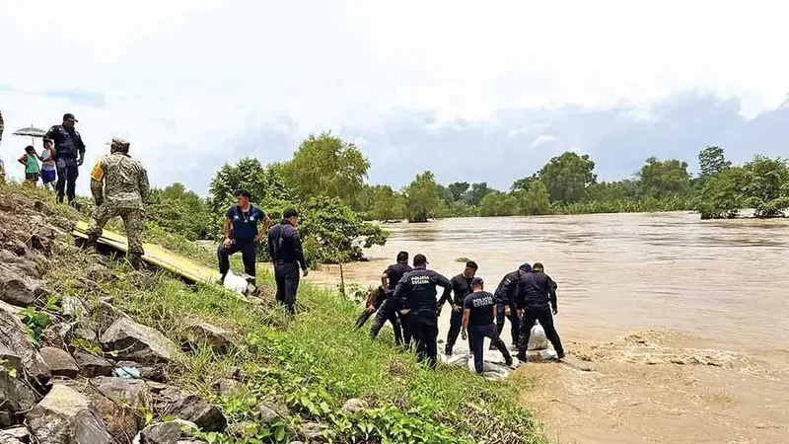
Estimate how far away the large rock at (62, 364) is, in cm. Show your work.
Opposite edges: (51, 346), (70, 377)
Real size ≈ 25.2 cm
Size in pixels = √((70 − 51)² + (377 − 346)²) = 36 px
Focal length ≈ 610 px
Depth = focal length × real size ÷ size in pixels = 610 × 25.2 ÷ 36 = 427.0 cm
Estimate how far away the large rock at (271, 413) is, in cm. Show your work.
Opposite edges: (258, 411), (289, 412)
Real size ≈ 22.6 cm
Size in pixels = √((289 − 258)² + (412 − 411)²) = 31 px
Depth = focal length × real size ÷ size in pixels = 610 × 22.6 ÷ 31 = 444.7 cm
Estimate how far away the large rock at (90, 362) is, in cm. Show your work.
Opposite edges: (72, 355), (113, 367)
Real size ≈ 31.4 cm
Size in pixels = √((113 − 72)² + (367 − 355)²) = 43 px
Depth = focal length × real size ÷ size in pixels = 610 × 31.4 ÷ 43 = 445.4 cm
